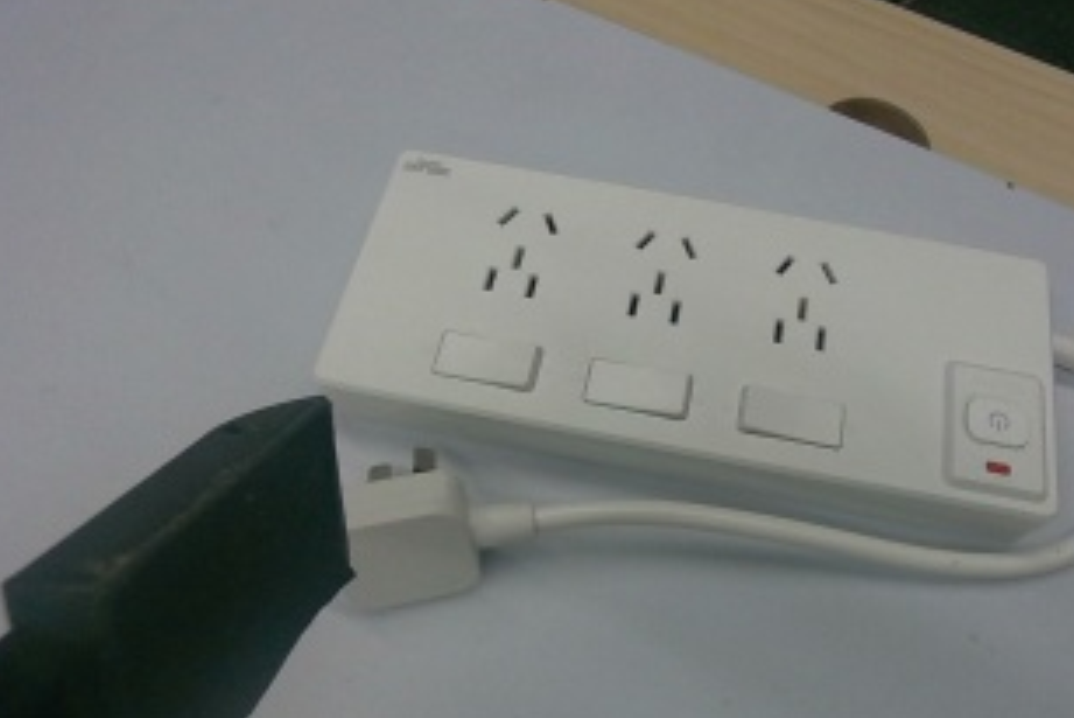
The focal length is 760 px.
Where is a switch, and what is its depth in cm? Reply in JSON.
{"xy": [477, 359], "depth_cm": 21.8}
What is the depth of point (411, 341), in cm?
22.1
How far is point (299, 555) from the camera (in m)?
0.079
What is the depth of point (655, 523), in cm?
21.0
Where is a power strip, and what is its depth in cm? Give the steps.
Position in the image: (795, 362)
Endpoints: (352, 281), (1050, 415)
Size in pixels = √((1050 − 352)² + (415 − 281)²) = 711 px
Actual size ≈ 20.9 cm
Depth = focal length × actual size ÷ size in pixels = 760 × 20.9 ÷ 711 = 22.3 cm
